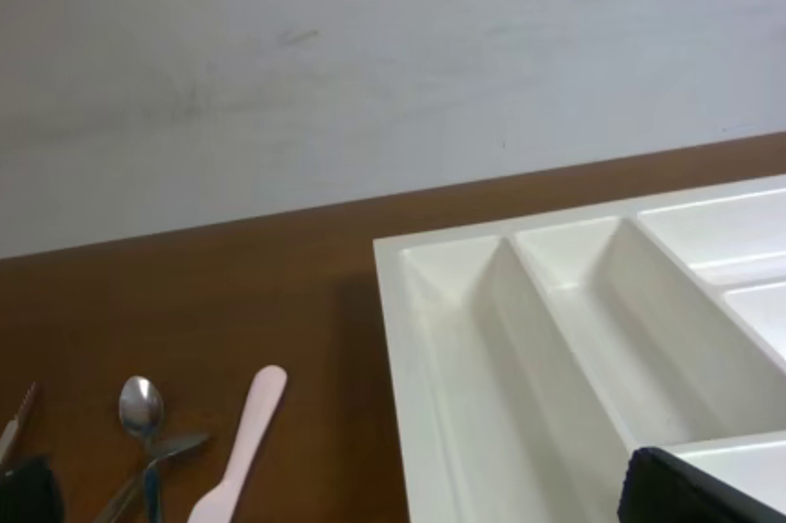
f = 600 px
1. In normalised coordinates running from -1 at the left edge to +1 at the right edge, is the tray seen at column 696, row 323's horizontal coordinate negative or positive?
positive
2. For a person standing where the camera is and facing the same way, which hand, left or right, is farther from the tray seen at column 696, row 323?
left
